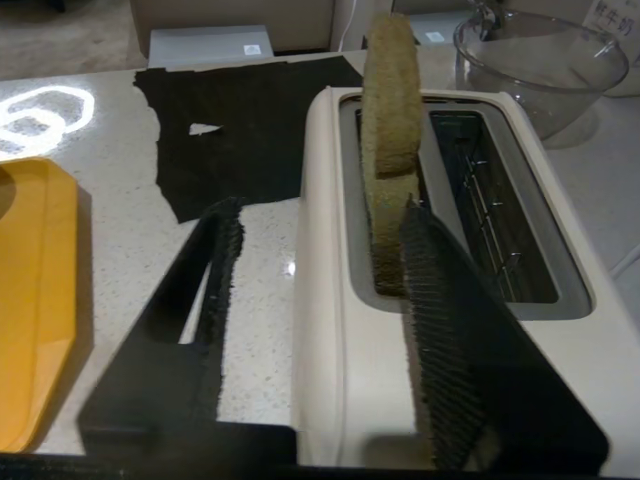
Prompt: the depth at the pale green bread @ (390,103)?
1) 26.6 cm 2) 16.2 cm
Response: 2)

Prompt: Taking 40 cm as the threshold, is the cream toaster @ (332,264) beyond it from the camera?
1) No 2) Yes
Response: 1)

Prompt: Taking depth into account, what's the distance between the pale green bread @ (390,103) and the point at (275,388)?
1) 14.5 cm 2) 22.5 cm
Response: 2)

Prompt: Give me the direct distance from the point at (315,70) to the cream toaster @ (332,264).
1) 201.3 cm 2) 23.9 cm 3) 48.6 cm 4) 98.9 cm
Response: 3)

